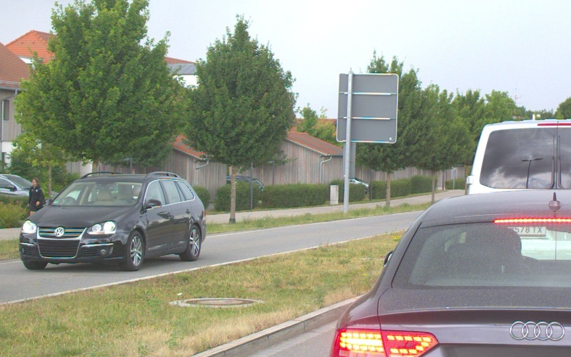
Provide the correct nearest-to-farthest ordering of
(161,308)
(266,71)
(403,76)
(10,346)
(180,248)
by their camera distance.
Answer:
(10,346), (161,308), (180,248), (266,71), (403,76)

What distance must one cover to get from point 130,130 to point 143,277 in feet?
59.0

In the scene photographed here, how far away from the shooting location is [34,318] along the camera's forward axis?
45.0 feet

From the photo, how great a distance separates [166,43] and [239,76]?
1145 centimetres

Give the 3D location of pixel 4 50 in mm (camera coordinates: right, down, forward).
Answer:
(-15112, -6847, 78947)

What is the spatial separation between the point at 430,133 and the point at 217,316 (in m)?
58.0

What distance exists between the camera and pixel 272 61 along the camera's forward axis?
1963 inches

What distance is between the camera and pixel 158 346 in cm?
1155

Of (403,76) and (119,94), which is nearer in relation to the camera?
(119,94)

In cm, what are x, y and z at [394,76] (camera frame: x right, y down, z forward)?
(447, -416, 6054)

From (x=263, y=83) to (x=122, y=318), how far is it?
36.5 metres

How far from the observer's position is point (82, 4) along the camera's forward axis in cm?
3948

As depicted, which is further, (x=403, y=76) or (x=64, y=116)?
(x=403, y=76)

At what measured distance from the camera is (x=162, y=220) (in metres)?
22.0

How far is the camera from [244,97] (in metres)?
50.3

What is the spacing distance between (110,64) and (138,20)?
1.49 meters

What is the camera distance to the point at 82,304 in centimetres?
1542

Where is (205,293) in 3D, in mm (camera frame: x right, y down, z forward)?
(-931, 1322, 16960)

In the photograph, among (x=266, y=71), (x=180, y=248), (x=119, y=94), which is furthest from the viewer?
(x=266, y=71)

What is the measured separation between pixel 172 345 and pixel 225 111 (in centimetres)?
3847

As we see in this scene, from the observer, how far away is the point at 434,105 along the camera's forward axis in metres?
72.7

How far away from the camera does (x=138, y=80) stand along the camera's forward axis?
38.0 m

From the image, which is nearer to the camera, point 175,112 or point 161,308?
point 161,308
